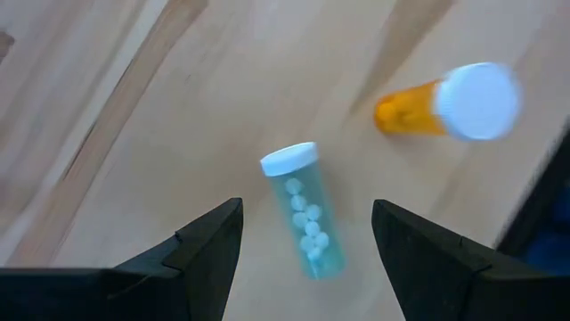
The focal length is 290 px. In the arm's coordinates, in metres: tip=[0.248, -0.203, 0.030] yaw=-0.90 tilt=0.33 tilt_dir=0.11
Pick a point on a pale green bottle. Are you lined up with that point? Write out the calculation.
Pale green bottle: at (306, 214)
Spot straight below the gripper: (295, 196)
Error right in the image ≈ 0.005 m
Error up in the image ≈ -0.009 m
Image right, in the arm's axes = (cos(yaw), sin(yaw)) = (cos(-0.90), sin(-0.90)) = (0.622, -0.783)
Image up, in the arm's axes = (-sin(yaw), cos(yaw)) = (0.783, 0.622)
Move = error right × image right + error up × image up = 0.005 × (0.622, -0.783) + (-0.009) × (0.783, 0.622) = (-0.004, -0.010) m
Target = tip + move = (0.248, -0.203) + (-0.004, -0.010) = (0.244, -0.213) m
Distance to move = √((-0.004)² + (-0.010)²) = 0.011 m
Lined up (within 0.02 m)? 0.011 < 0.02, so yes
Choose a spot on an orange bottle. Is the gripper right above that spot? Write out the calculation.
Orange bottle: at (445, 102)
Spot straight below the gripper: (295, 196)
Error right in the image ≈ 0.041 m
Error up in the image ≈ 0.040 m
Image right, in the arm's axes = (cos(yaw), sin(yaw)) = (cos(-0.90), sin(-0.90)) = (0.622, -0.783)
Image up, in the arm's axes = (-sin(yaw), cos(yaw)) = (0.783, 0.622)
Move = error right × image right + error up × image up = 0.041 × (0.622, -0.783) + 0.040 × (0.783, 0.622) = (0.057, -0.007) m
Target = tip + move = (0.248, -0.203) + (0.057, -0.007) = (0.305, -0.210) m
Distance to move = √(0.057² + (-0.007)²) = 0.057 m
Lined up (within 0.02 m)? 0.057 ≥ 0.02, so no
